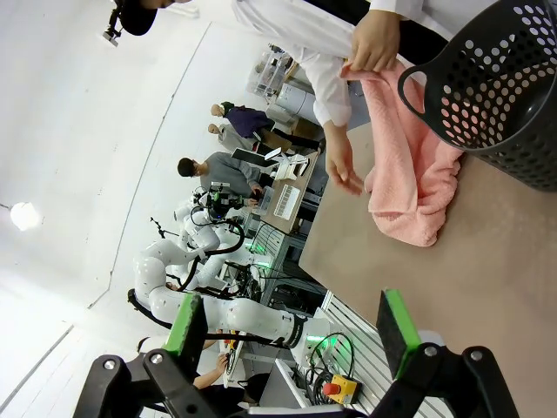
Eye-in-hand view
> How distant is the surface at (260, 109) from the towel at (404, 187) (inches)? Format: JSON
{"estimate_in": 150.0}
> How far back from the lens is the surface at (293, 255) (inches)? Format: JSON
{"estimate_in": 94.7}
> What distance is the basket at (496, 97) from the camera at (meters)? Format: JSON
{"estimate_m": 0.406}
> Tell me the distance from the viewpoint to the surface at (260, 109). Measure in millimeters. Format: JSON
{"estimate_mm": 4131}
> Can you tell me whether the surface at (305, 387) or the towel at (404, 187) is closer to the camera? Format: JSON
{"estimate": "towel at (404, 187)"}
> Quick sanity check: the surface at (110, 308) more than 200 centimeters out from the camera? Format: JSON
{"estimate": true}
